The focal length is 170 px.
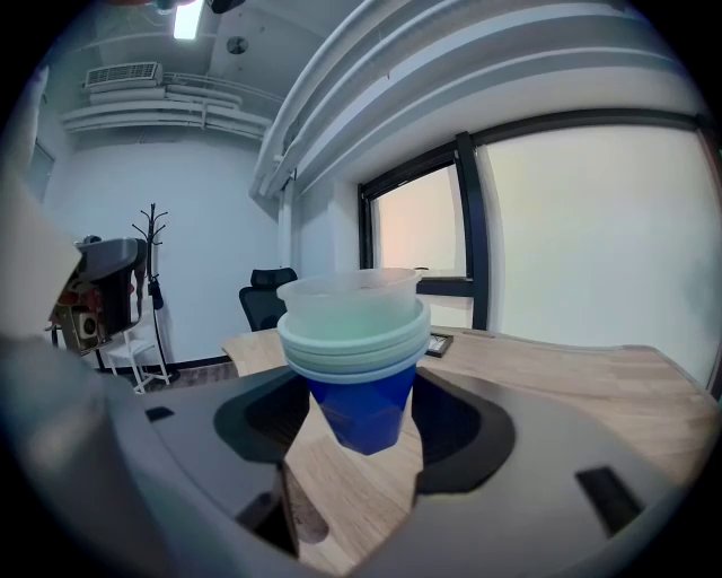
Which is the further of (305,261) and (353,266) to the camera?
(305,261)

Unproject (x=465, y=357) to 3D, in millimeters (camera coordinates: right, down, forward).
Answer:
(283, 199, 386)

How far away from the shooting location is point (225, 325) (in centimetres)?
160.1

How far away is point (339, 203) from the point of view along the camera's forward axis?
1280 millimetres

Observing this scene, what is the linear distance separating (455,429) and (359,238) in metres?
1.428

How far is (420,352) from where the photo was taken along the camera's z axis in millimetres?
64

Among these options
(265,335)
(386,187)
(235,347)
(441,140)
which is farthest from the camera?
(386,187)

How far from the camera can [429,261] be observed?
1056 millimetres

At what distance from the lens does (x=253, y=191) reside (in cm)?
163.4

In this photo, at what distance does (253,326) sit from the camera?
0.964 metres

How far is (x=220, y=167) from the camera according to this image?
1.446 m

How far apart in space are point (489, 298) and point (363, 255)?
97.1 cm

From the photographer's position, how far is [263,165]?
1.216 meters

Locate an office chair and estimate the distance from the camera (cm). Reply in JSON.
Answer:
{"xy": [265, 296], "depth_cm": 111.9}

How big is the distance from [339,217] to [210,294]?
1604 millimetres

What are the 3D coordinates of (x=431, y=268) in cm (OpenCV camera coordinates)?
(47.2, -9.2, 104.8)

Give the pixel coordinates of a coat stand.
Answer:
(151,283)

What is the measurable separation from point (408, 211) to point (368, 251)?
1.494 ft

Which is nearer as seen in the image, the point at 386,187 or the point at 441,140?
the point at 441,140
